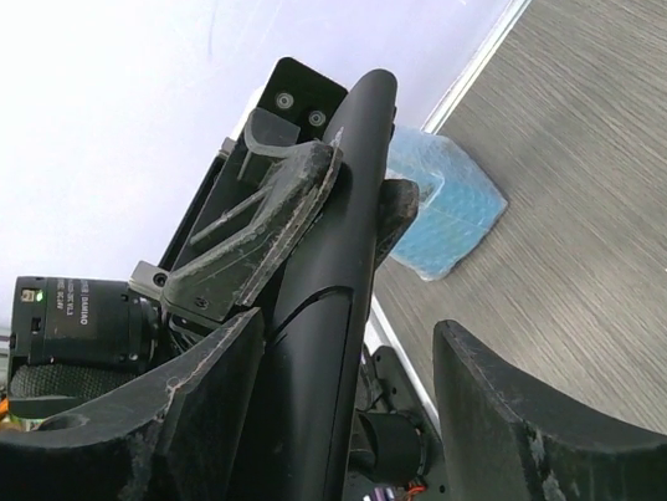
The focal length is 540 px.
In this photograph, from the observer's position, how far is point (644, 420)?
0.330 m

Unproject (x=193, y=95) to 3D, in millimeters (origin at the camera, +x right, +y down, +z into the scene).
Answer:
(-137, -151, 535)

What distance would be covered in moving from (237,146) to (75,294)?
4.10 inches

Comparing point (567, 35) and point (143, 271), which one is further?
point (567, 35)

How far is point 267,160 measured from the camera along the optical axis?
0.201 meters

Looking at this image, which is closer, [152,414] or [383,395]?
[152,414]

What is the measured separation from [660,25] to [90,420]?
0.451 m

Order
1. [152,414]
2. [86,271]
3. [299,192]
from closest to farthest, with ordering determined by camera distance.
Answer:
1. [152,414]
2. [299,192]
3. [86,271]

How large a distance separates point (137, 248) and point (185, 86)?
0.205 meters

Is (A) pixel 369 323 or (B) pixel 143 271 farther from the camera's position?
(A) pixel 369 323

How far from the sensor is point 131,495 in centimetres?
6.4

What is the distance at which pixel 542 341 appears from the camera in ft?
1.317

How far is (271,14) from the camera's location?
507mm

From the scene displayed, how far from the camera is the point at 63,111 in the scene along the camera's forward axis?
0.508 metres

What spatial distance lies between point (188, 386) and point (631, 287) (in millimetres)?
349

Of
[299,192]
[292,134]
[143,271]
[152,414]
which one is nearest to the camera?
[152,414]

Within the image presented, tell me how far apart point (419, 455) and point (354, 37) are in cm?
40.3

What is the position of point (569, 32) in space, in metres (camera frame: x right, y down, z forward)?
(0.198, -0.183, 0.446)

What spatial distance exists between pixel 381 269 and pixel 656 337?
0.290 meters

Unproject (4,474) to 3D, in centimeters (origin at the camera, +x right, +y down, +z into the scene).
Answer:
(-2.8, 1.9, 4.6)

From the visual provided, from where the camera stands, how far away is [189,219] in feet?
0.720

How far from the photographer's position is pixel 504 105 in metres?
0.487

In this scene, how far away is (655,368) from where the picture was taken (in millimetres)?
332
